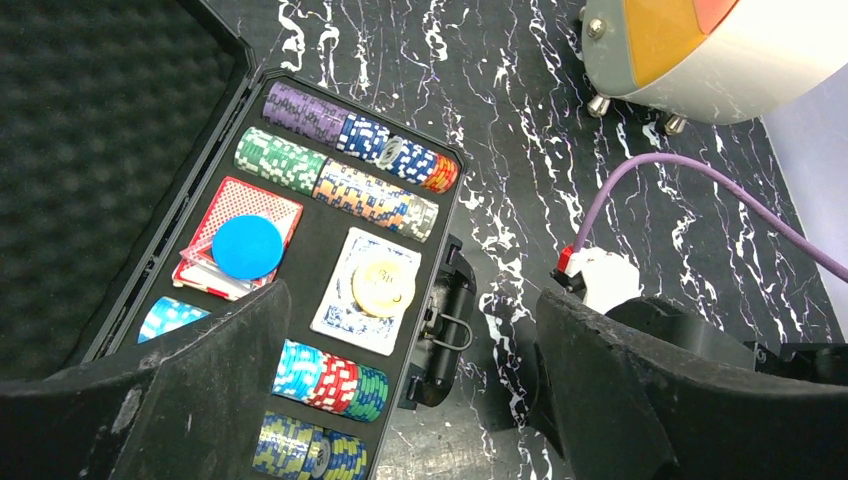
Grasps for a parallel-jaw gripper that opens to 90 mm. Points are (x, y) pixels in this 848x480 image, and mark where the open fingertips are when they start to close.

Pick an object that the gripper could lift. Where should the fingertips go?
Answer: [[278, 366], [389, 400]]

